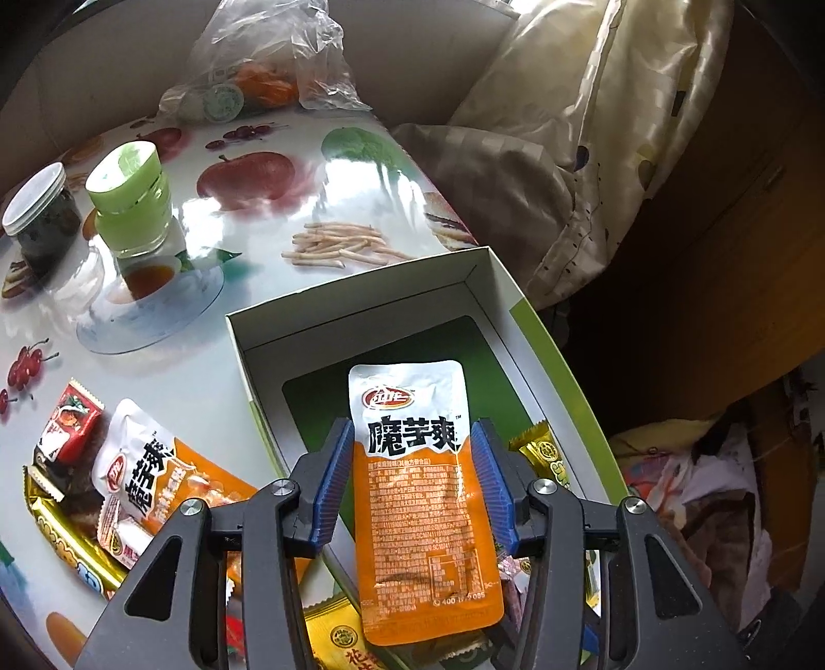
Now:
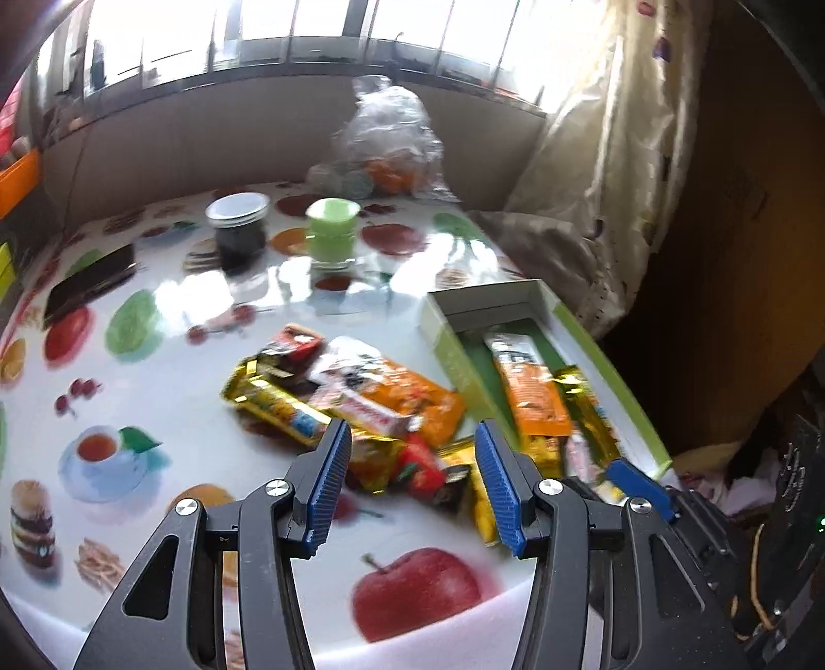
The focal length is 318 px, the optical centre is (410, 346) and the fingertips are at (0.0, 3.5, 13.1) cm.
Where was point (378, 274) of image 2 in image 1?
[214, 252]
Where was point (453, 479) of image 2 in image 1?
out of view
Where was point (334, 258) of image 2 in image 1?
[133, 241]
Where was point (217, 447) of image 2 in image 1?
out of view
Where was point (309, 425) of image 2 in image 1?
[95, 585]
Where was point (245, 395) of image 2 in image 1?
[39, 518]
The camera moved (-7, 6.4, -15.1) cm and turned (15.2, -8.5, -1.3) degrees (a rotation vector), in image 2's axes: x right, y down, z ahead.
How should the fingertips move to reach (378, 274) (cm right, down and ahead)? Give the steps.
Match in image 1: (214, 252)
Lens distortion: too large to triangulate
Estimated depth ≈ 34.1 cm
Right of the camera ≈ -3.4 cm
Down from the camera ≈ -7.9 cm
From the fingertips = (right, down, depth) − fingertips = (-3.4, -7.9, 34.1) − (0.0, 3.5, 13.1) = (-3.4, -11.4, 21.0) cm
If I closed now, would that point be between the fingertips? no
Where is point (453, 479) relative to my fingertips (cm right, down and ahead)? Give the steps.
Match in image 1: out of view, so can't triangulate
Estimated depth ≈ 18.6 cm
Right of the camera ≈ 2.7 cm
Down from the camera ≈ 8.3 cm
From the fingertips = (right, down, depth) − fingertips = (2.7, 8.3, 18.6) − (0.0, 3.5, 13.1) = (2.7, 4.8, 5.5) cm
If I closed now, would that point be between the fingertips? no
